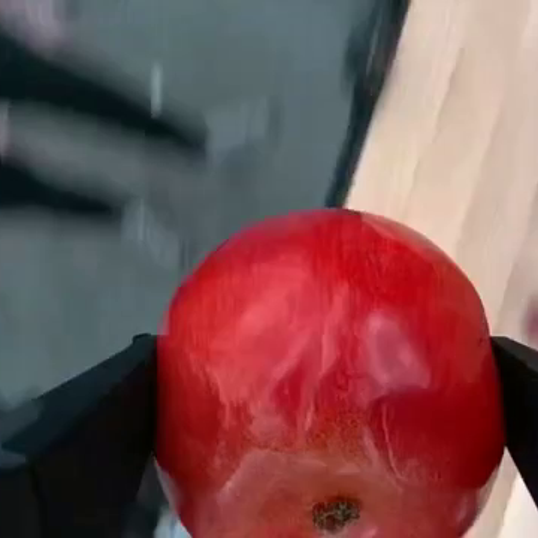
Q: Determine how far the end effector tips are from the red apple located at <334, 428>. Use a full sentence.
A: The red apple located at <334, 428> lies roughly 1.3 inches from the fingertips.
